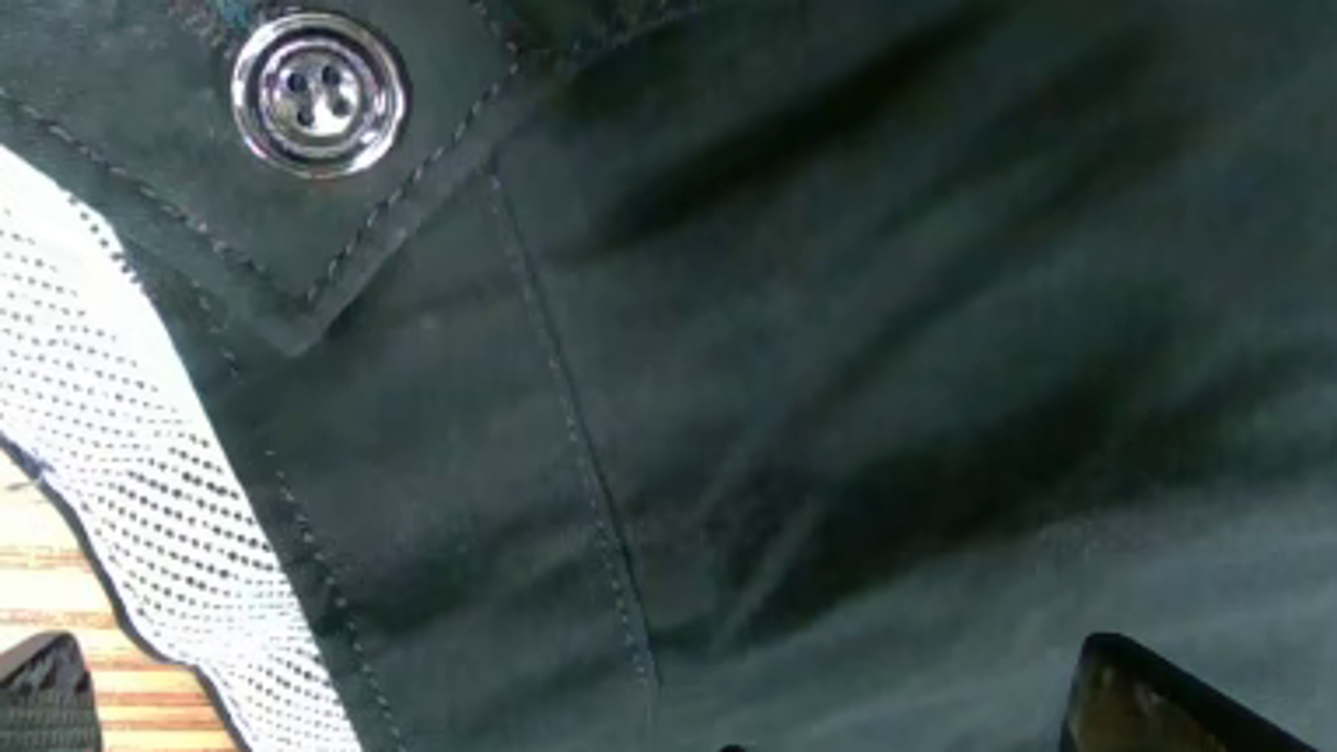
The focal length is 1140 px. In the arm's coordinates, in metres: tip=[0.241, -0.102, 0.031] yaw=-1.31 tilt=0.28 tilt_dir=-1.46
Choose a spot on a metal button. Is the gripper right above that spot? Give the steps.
Metal button: at (320, 96)
Spot straight below the gripper: (477, 399)
Gap right in the picture ≈ -0.014 m
Gap up in the picture ≈ 0.039 m
Picture right, in the arm's axes = (cos(yaw), sin(yaw)) = (cos(-1.31), sin(-1.31)) = (0.258, -0.966)
Picture up, in the arm's axes = (-sin(yaw), cos(yaw)) = (0.966, 0.258)
Move = gap right * picture right + gap up * picture up = -0.014 * (0.258, -0.966) + 0.039 * (0.966, 0.258) = (0.034, 0.024) m
Target = tip + move = (0.241, -0.102) + (0.034, 0.024) = (0.275, -0.078) m
Distance to move = sqrt(0.034^2 + 0.024^2) = 0.042 m
Lined up (within 0.02 m)? 0.042 >= 0.02, so no
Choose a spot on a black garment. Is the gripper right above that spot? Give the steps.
Black garment: at (1013, 253)
Spot straight below the gripper: (477, 399)
Gap right in the picture ≈ 0.071 m
Gap up in the picture ≈ 0.009 m
Picture right, in the arm's axes = (cos(yaw), sin(yaw)) = (cos(-1.31), sin(-1.31)) = (0.258, -0.966)
Picture up, in the arm's axes = (-sin(yaw), cos(yaw)) = (0.966, 0.258)
Move = gap right * picture right + gap up * picture up = 0.071 * (0.258, -0.966) + 0.009 * (0.966, 0.258) = (0.027, -0.066) m
Target = tip + move = (0.241, -0.102) + (0.027, -0.066) = (0.268, -0.168) m
Distance to move = sqrt(0.027^2 + (-0.066)^2) = 0.071 m
Lined up (within 0.02 m)? 0.071 >= 0.02, so no
